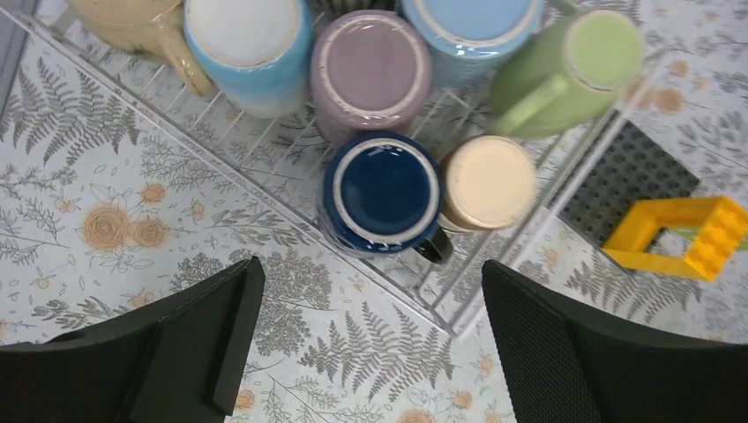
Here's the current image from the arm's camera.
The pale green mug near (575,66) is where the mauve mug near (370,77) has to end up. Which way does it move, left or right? Right
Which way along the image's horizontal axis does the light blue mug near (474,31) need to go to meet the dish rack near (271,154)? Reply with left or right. Left
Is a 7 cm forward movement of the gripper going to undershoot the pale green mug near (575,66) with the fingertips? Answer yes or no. Yes
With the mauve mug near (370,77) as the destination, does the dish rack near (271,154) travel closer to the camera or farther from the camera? Closer
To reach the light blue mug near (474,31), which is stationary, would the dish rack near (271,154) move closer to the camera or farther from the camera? Closer
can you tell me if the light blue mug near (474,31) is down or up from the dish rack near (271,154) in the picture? Up
